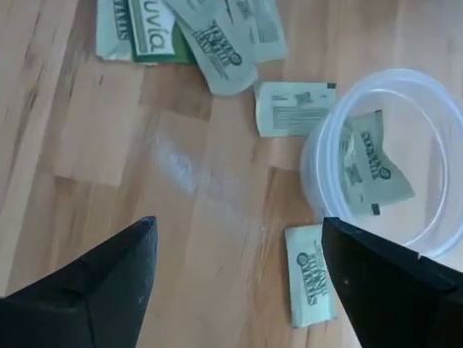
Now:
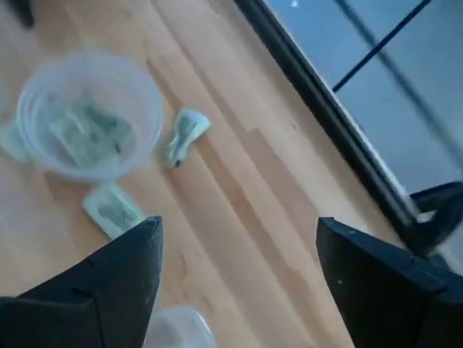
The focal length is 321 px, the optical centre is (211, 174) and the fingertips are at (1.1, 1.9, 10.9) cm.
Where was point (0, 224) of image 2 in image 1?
[198, 190]
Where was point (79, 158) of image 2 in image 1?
[333, 180]
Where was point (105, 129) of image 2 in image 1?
[374, 175]
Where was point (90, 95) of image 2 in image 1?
[381, 120]
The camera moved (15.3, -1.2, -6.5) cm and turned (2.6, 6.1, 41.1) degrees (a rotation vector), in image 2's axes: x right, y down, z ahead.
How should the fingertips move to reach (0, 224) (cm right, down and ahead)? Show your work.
Match in image 1: (198, 190)
Lens distortion: small
With the camera's turn undone = (198, 190) rotated by (-2.6, -6.1, -41.1) degrees = (185, 220)
Disparity in x = 185 − 0 = 185 px
Pixels from centre = 185 − 211 = -26 px
Depth = (focal length × move right − pixels from centre × move ahead) / disparity = (321 × 15.3 − (-26) × (-6.5)) / 185 = (4911.3 − 169) / 185 = 4742.3 / 185 = 25.6 cm
Right of the camera ≈ -17.1 cm
Down from the camera ≈ 4.0 cm
From the fingertips = (right, down, depth) − fingertips = (-17.1, 4.0, 25.6) − (1.1, 1.9, 10.9) = (-18.2, 2.1, 14.7) cm
Between the fingers? no
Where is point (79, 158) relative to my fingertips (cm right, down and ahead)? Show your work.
Match in image 1: (333, 180)
Lens distortion: small
With the camera's turn undone = (333, 180) rotated by (-2.6, -6.1, -41.1) degrees = (278, 126)
Disparity in x = 278 − 79 = 199 px
Pixels from centre = 278 − 211 = 67 px
Depth = (focal length × move right − pixels from centre × move ahead) / disparity = (321 × 15.3 − 67 × (-6.5)) / 199 = (4911.3 − (-435.5)) / 199 = 5346.8 / 199 = 26.9 cm
Right of the camera ≈ -11.2 cm
Down from the camera ≈ -1.4 cm
From the fingertips = (right, down, depth) − fingertips = (-11.2, -1.4, 26.9) − (1.1, 1.9, 10.9) = (-12.3, -3.3, 16.0) cm
Between the fingers? no
